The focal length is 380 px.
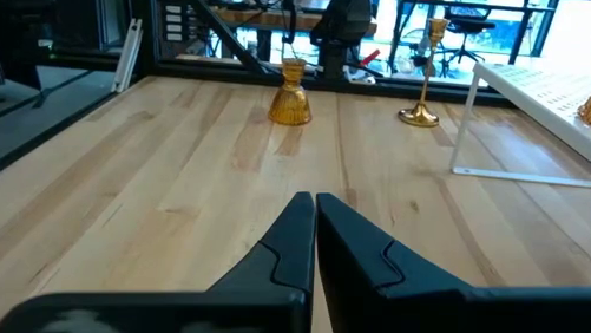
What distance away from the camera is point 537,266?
0.342 m

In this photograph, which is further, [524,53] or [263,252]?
[524,53]

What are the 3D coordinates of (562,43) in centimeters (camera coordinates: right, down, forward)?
(227.7, -105.5, 325.7)

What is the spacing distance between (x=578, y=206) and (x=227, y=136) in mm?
430

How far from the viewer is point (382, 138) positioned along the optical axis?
1.843 ft

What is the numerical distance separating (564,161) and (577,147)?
1.094 feet

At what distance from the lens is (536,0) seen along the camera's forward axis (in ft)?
10.243

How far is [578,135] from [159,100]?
1.846 feet

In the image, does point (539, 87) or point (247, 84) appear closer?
point (539, 87)

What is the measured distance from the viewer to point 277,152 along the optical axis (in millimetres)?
495

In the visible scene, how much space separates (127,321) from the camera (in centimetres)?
3.4

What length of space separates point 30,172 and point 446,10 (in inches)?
132.00

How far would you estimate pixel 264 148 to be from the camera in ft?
1.660

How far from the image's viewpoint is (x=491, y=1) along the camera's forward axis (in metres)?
3.131

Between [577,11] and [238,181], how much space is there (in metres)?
3.866

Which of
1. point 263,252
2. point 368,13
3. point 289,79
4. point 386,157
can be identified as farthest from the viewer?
point 368,13

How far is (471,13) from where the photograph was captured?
3.118m

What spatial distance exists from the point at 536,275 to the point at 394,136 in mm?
281

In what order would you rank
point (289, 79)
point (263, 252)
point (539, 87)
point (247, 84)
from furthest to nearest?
point (247, 84) → point (289, 79) → point (539, 87) → point (263, 252)

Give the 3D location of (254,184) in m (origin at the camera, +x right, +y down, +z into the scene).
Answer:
(-0.046, 0.020, 0.424)

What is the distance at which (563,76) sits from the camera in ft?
1.296

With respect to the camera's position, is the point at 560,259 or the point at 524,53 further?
the point at 524,53

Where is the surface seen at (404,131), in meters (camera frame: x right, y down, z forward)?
(0.166, -0.054, 0.590)
